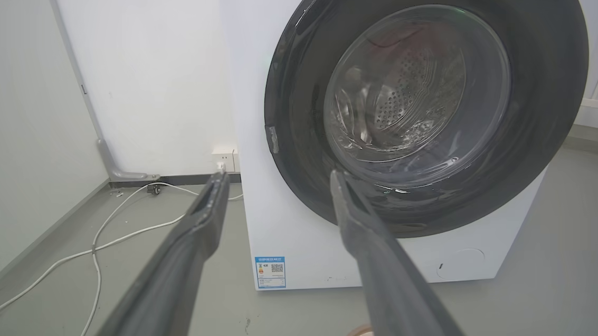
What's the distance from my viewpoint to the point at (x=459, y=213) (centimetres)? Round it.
~51 cm

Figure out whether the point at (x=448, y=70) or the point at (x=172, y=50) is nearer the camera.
the point at (x=448, y=70)

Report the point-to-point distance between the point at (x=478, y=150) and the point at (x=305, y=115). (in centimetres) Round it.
~32 cm

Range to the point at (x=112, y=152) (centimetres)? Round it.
~112 cm

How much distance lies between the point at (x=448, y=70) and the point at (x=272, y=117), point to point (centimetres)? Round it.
~32 cm

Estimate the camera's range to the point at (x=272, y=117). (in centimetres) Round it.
~42 cm

